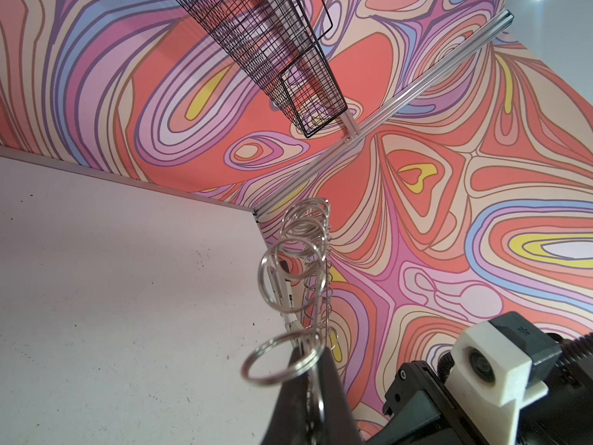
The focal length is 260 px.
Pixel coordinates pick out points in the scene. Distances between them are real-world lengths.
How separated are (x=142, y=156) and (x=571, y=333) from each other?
40.84 inches

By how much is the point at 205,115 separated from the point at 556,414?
652 mm

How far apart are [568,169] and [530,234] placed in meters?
0.17

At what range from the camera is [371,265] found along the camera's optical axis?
796 mm

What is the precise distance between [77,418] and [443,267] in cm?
77.9

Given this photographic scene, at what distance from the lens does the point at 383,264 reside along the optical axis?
2.554 ft

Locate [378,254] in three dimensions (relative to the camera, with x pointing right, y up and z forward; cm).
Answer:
(25.6, -9.4, 79.0)

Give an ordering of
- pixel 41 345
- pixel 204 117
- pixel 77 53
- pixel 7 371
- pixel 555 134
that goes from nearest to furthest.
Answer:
1. pixel 7 371
2. pixel 41 345
3. pixel 77 53
4. pixel 204 117
5. pixel 555 134

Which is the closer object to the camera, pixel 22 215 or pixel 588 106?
pixel 22 215

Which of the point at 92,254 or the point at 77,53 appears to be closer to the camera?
the point at 77,53

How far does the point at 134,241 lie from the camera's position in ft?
1.67

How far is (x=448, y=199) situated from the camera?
712mm

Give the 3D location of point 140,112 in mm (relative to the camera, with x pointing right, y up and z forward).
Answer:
(-293, 194, 495)

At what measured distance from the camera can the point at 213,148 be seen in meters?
0.65

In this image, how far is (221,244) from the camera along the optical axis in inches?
27.91

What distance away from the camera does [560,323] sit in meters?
0.57

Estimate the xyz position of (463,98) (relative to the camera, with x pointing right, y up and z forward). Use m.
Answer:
(0.491, 0.339, 0.725)

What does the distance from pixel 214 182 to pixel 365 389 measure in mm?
732

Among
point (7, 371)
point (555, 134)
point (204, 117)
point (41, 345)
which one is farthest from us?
point (555, 134)

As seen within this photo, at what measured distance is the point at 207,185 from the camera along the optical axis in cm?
76.1

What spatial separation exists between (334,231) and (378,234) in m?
0.15

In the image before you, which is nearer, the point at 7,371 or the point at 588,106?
the point at 7,371

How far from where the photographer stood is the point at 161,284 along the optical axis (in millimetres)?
506
